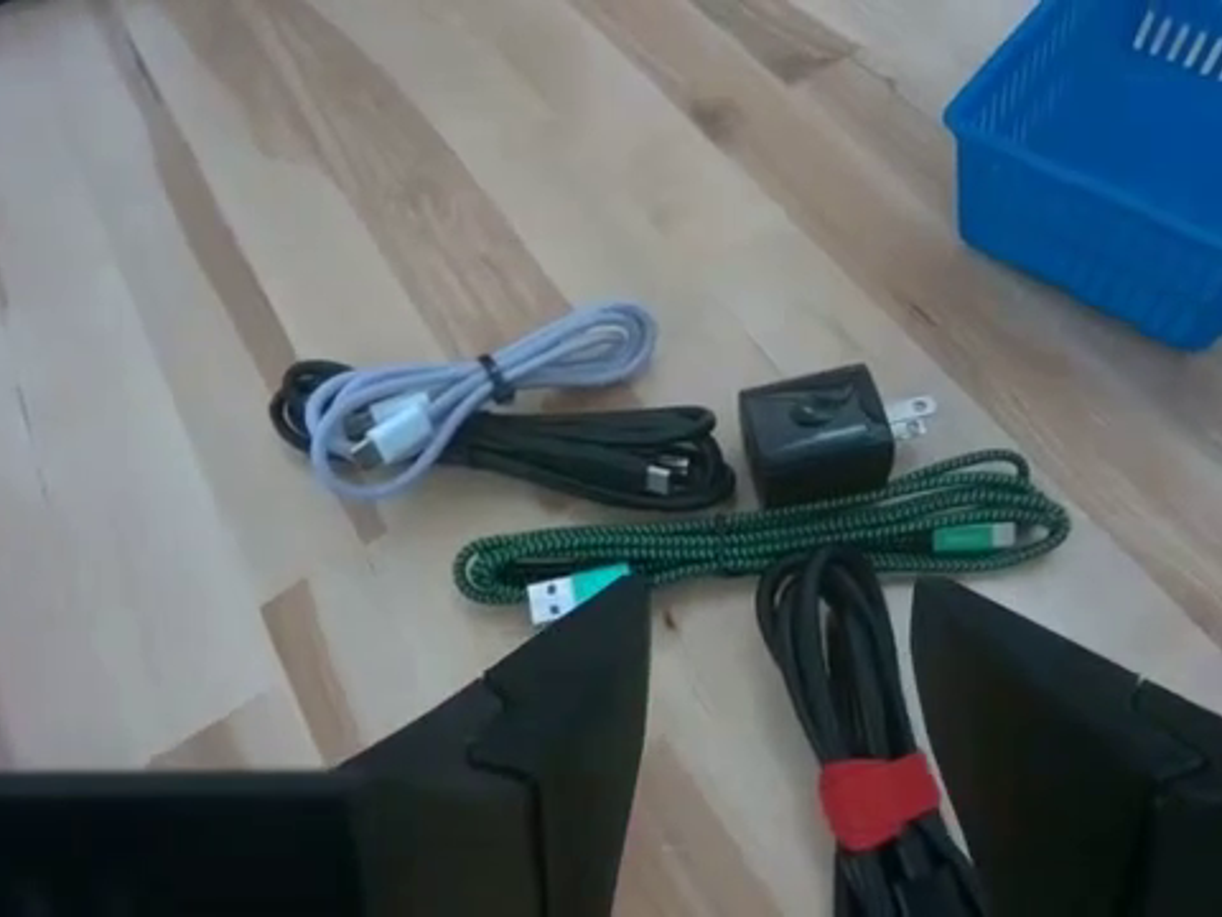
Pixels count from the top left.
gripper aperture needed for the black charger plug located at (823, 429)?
36 millimeters

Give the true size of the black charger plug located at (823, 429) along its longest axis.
56 millimeters

